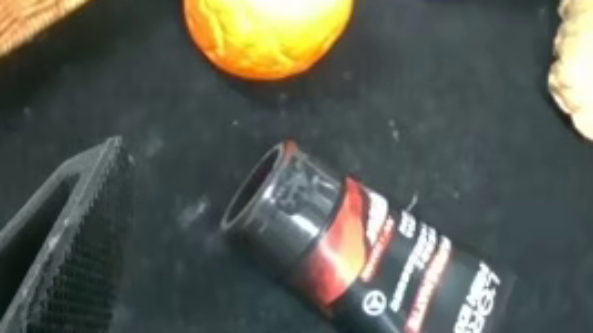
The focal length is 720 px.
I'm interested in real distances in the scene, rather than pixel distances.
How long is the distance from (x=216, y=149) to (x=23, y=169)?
0.079 meters

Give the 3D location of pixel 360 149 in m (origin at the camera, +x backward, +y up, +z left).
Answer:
(-0.337, 0.008, -0.031)

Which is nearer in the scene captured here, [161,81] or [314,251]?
[314,251]

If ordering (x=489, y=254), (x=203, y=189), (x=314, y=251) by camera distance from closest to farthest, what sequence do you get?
(x=314, y=251) → (x=203, y=189) → (x=489, y=254)

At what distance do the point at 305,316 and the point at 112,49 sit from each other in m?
0.146

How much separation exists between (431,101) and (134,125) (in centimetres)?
14.6

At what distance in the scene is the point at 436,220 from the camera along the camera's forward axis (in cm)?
33.1

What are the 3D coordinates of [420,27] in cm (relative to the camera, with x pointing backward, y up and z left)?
(-37.7, 7.3, -6.6)

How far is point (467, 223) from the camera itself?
33.4 cm

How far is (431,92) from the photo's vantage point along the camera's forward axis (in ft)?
1.185

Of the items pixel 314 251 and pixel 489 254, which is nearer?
pixel 314 251

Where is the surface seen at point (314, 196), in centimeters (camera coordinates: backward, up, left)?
(-26.9, -1.1, -0.7)

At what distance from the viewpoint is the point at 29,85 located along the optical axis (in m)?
0.311

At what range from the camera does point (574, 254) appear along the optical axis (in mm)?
342

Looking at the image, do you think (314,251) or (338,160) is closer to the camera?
(314,251)

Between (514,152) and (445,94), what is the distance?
0.149ft

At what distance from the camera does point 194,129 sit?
32.1cm

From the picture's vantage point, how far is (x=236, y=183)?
1.032 ft

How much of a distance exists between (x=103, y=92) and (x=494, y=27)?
210 mm

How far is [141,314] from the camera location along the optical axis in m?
0.281

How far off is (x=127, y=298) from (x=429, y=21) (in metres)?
0.212

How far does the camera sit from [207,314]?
287mm

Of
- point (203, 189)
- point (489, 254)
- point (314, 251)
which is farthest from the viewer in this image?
point (489, 254)
